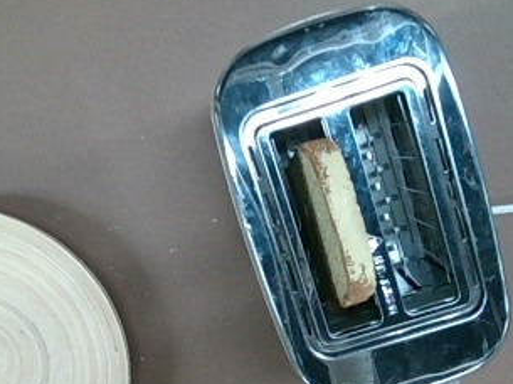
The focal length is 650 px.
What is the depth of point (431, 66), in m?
0.393
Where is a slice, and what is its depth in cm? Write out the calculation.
Pixel: (320, 170)
Edge pixels: (312, 140), (357, 304)
Size in pixels = √((357 - 312)² + (304 - 140)²) = 170 px
Actual size ≈ 10.3 cm
Distance = focal length × actual size / size in pixels = 650 × 10.3 / 170 = 39.4 cm
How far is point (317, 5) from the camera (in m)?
0.558
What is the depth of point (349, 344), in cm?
43.8
